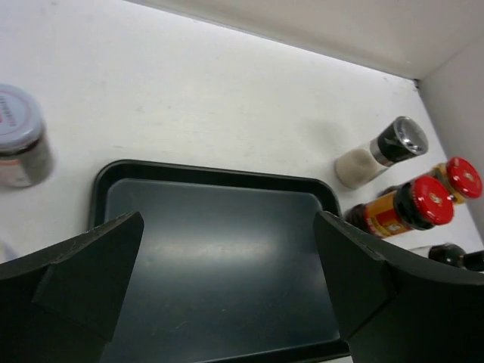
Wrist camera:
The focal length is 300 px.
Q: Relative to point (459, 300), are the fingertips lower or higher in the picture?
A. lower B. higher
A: B. higher
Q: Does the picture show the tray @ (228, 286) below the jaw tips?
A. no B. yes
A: B. yes
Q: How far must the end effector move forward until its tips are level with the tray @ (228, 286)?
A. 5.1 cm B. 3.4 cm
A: A. 5.1 cm
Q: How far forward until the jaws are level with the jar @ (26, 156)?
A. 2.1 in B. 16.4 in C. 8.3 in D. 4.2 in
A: D. 4.2 in
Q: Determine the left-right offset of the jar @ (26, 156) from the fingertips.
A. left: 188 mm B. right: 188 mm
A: A. left: 188 mm
